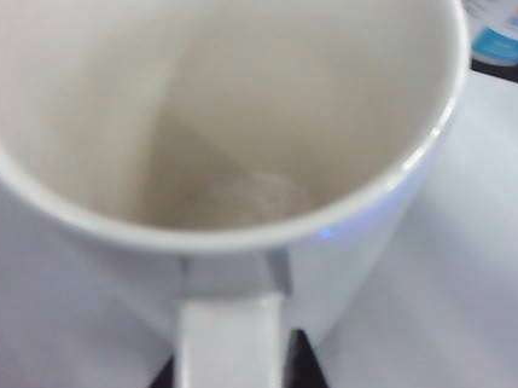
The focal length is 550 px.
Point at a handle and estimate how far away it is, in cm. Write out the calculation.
Position in the image: (231, 352)
Edge pixels: (176, 349), (283, 349)
Apparent size = 283 - 176 = 107 px
True size ≈ 1.4 cm
Depth = focal length · true size / apparent size = 550 · 1.4 / 107 = 7.2 cm
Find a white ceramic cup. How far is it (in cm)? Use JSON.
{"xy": [120, 94], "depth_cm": 13.3}
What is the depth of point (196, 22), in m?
0.135
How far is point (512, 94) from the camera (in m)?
0.313
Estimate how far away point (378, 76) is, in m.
0.127
